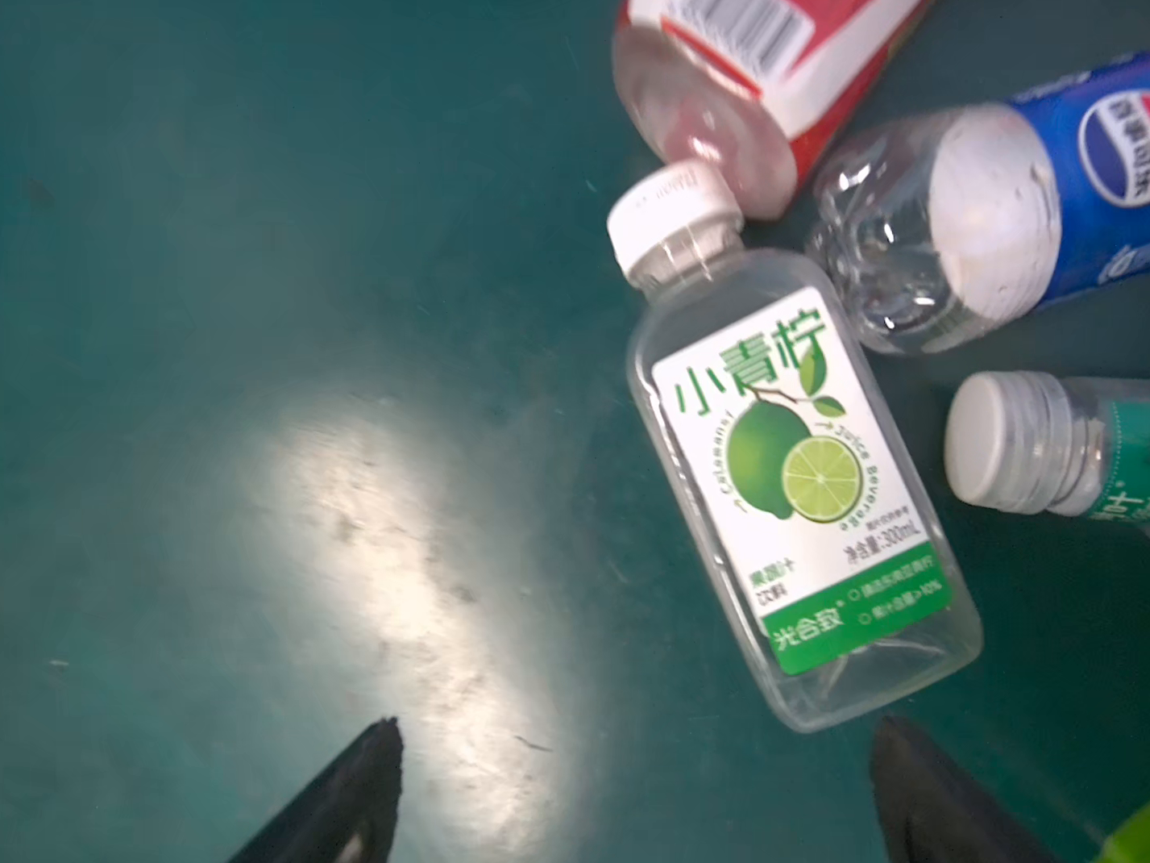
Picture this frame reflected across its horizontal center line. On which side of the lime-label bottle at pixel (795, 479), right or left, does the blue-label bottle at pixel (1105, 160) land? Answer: right
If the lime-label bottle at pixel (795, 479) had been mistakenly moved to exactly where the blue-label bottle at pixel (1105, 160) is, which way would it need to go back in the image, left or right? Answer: left
